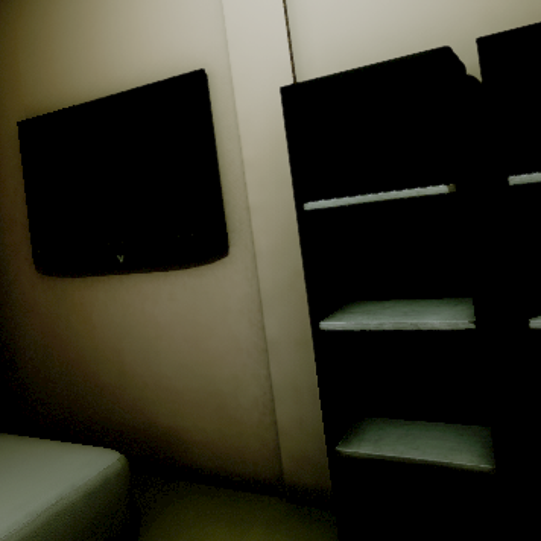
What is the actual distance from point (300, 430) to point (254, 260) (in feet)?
2.44

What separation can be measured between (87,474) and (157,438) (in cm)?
64

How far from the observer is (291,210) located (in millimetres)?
2037

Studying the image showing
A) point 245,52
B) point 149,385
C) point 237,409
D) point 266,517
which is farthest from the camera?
point 149,385

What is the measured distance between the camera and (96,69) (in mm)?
2499

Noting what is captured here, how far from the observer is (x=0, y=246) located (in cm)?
314

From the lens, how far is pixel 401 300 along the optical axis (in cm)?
181

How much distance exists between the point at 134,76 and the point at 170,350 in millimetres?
1370

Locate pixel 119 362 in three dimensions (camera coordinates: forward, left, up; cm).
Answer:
(276, 77, -45)

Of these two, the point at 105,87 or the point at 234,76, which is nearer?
the point at 234,76

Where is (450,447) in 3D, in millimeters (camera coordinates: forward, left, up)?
(1612, -579, -544)

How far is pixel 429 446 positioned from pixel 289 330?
0.73m

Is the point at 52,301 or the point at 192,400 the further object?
the point at 52,301

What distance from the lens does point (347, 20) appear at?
1773 millimetres

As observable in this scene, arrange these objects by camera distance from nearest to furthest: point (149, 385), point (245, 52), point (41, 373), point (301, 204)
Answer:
point (301, 204)
point (245, 52)
point (149, 385)
point (41, 373)

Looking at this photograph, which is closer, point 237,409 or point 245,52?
point 245,52

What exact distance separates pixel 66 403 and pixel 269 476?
133 centimetres

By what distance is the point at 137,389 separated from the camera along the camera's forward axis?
272 centimetres

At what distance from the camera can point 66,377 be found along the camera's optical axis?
9.85 ft

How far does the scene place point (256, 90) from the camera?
79.3 inches

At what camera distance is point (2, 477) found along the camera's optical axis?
215cm

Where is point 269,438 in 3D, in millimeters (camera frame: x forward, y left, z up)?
(2339, -14, -718)

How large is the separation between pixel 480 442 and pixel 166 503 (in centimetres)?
152
